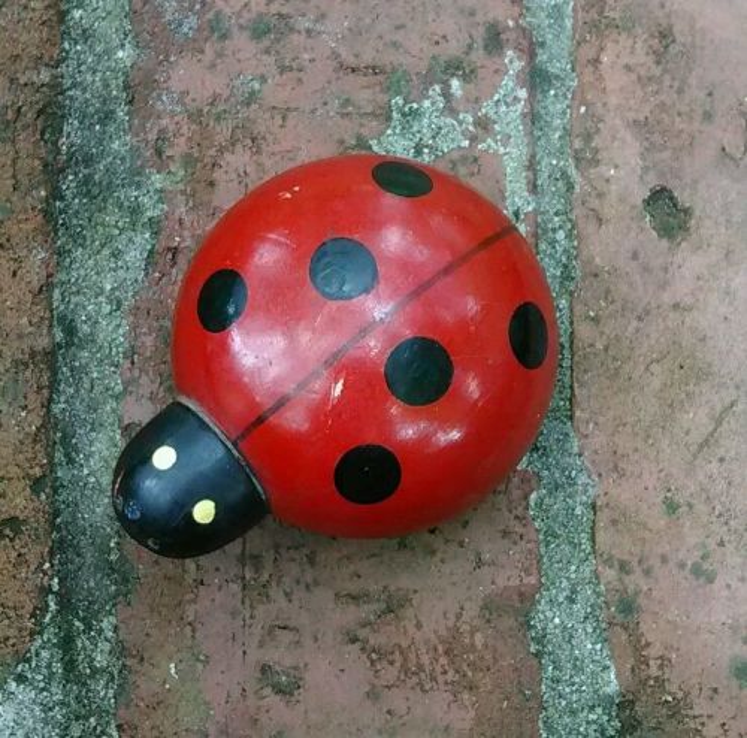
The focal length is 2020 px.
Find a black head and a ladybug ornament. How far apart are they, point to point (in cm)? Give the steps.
Black head: at (184, 487), depth ≈ 39.6 cm
Ladybug ornament: at (345, 362), depth ≈ 38.1 cm
Difference in the image plane ≈ 4.0 cm
Depth difference = 39.6 - 38.1 = 1.5 cm
Total distance = √(difference in the image plane² + depth difference²) = √(4.0² + 1.5²) = 4.3 cm
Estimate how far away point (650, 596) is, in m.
0.43
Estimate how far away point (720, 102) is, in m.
0.44
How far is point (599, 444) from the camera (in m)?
0.44
